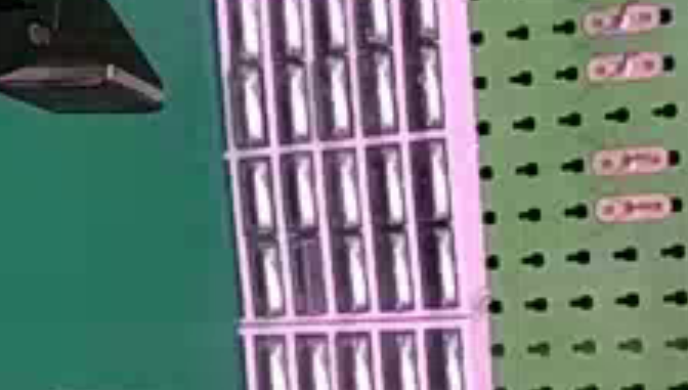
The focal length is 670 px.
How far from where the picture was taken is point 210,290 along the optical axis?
2.024 feet

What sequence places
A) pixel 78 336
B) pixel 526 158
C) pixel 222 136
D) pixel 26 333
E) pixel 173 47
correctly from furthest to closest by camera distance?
pixel 526 158 → pixel 222 136 → pixel 173 47 → pixel 78 336 → pixel 26 333

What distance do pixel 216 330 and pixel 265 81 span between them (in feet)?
0.764

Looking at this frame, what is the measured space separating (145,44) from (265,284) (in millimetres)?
232

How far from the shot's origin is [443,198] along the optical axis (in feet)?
1.922

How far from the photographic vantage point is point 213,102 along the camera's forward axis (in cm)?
65.3

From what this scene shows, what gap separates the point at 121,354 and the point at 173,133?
19.2 cm

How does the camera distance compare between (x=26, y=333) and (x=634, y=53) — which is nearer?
(x=26, y=333)

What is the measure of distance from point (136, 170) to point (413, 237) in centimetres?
23.2

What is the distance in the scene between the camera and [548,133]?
707mm

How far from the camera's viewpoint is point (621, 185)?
2.226ft

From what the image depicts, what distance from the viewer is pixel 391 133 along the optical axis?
0.605 metres

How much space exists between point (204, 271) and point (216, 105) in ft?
0.518

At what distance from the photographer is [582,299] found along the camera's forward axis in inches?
27.80

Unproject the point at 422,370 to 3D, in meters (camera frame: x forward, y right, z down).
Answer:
(0.580, 0.070, 0.157)

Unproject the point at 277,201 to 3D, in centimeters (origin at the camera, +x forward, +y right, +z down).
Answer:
(63.9, -5.9, 0.7)

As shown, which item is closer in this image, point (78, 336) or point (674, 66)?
point (78, 336)

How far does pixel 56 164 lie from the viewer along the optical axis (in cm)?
48.0

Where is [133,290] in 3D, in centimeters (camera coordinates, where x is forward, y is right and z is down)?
(53.0, -15.8, 7.4)

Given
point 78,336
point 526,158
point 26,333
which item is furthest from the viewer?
point 526,158

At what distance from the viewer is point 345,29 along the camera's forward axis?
61.7cm

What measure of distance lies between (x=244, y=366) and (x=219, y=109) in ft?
0.807

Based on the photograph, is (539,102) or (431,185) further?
(539,102)
